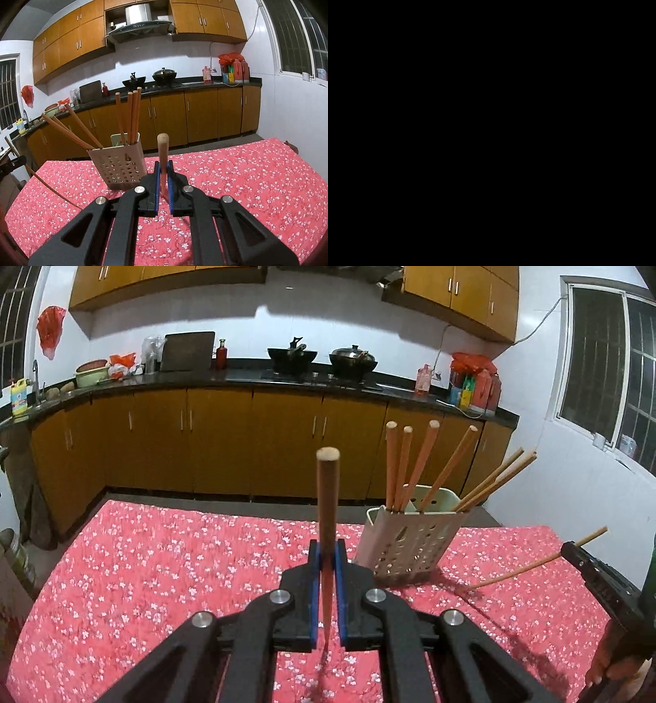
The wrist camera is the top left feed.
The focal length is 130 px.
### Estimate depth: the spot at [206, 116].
around 1461 mm

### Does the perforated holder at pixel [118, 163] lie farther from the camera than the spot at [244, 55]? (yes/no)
no

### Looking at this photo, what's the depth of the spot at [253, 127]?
around 1562 mm

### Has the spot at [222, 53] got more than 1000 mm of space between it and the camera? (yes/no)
yes

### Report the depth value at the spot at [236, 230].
around 41 mm

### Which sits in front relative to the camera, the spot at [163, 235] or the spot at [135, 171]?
the spot at [163, 235]

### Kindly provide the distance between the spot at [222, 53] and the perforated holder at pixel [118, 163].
around 2216 mm

